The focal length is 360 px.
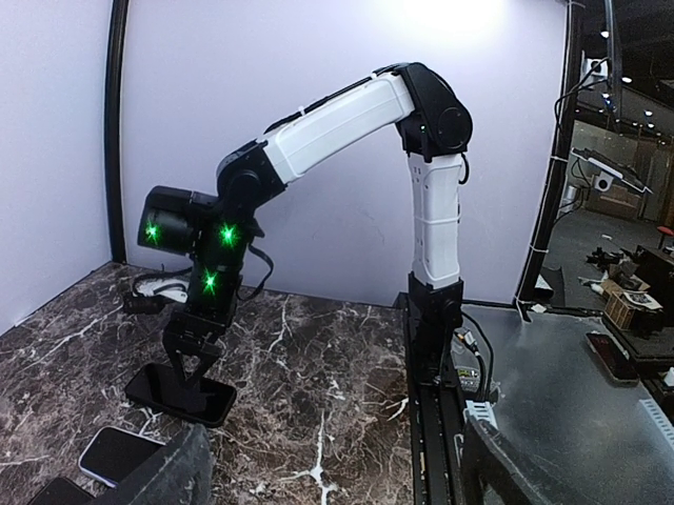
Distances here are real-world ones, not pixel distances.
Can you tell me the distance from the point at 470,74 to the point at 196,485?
2.453 ft

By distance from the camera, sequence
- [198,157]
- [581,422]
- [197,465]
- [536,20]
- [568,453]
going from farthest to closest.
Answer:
[198,157]
[536,20]
[581,422]
[568,453]
[197,465]

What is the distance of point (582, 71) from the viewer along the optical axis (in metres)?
0.543

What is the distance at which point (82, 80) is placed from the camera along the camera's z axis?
611 mm

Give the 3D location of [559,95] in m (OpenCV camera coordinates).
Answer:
(0.479, -0.329, 0.593)

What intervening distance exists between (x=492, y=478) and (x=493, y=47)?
74.9 centimetres

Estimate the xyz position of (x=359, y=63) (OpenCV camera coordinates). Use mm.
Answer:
(61, -374, 641)

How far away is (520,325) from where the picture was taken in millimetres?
693

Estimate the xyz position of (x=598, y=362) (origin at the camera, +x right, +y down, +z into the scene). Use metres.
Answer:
(0.546, 0.219, 0.567)

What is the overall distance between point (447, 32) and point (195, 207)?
0.582 m

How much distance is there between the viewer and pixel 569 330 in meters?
0.681

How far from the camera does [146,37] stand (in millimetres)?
665

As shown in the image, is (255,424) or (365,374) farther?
(365,374)

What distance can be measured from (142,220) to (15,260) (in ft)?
1.438

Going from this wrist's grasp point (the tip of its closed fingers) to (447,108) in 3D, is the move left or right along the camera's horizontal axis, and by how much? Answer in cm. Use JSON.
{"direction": "right", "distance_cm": 13.4}

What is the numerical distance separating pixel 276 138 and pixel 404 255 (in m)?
0.477

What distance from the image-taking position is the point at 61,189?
62.6cm

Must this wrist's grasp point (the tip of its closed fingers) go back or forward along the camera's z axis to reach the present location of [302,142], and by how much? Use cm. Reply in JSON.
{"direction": "forward", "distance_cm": 27.8}

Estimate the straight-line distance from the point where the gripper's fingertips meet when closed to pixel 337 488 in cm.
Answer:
32.0

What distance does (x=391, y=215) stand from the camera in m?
0.743

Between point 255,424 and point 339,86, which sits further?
point 339,86

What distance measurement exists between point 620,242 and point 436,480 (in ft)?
16.565

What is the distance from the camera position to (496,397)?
0.487 meters

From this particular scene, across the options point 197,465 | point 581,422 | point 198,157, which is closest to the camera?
point 197,465

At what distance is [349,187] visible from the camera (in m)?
0.736

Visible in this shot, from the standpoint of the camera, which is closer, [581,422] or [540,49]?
[581,422]

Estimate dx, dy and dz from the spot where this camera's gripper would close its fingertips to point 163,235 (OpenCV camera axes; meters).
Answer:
(-0.178, -0.074, 0.266)
